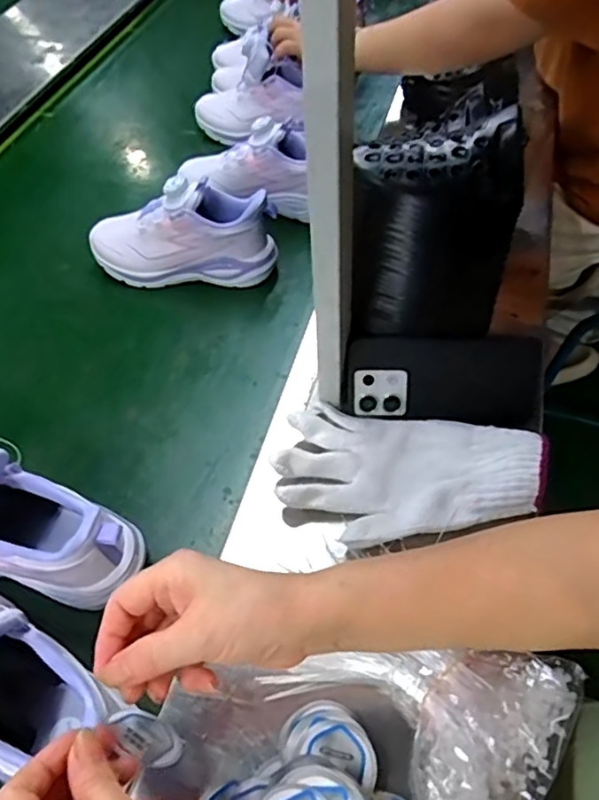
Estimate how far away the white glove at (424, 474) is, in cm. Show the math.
Edge pixels: (272, 465), (538, 504)
Physical span across the view ≈ 21.9 cm
Apparent span = √((538 - 272)² + (504 - 465)²) = 269 px
Focal length ≈ 600 px
Distance from the camera = focal length × physical span / apparent span = 600 × 21.9 / 269 = 48.8 cm
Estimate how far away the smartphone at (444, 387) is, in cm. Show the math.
Edge pixels: (347, 381), (541, 381)
Physical span across the view ≈ 17.2 cm
Apparent span = 541 - 347 = 194 px
Distance from the camera = focal length × physical span / apparent span = 600 × 17.2 / 194 = 53.2 cm
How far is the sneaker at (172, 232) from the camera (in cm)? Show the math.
Edge pixels: (88, 245), (276, 245)
Physical span across the view ≈ 21.6 cm
Apparent span = 276 - 88 = 188 px
Distance from the camera = focal length × physical span / apparent span = 600 × 21.6 / 188 = 68.9 cm
